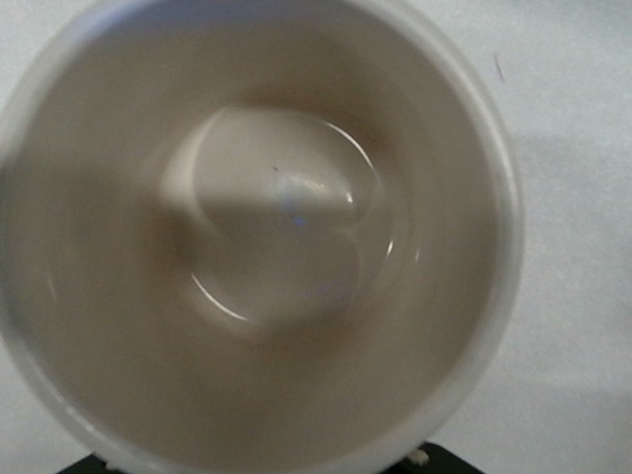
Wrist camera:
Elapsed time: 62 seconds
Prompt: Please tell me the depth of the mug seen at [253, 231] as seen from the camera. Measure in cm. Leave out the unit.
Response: 17.1

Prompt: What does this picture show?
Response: A close view looking down into a pale, glossy, round cup-like container on a light surface, with dark gripper tips at the bottom edge.

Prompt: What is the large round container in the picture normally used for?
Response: Holding drinks

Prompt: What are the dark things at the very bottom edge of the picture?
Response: Gripper fingertips

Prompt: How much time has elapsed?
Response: 62 seconds

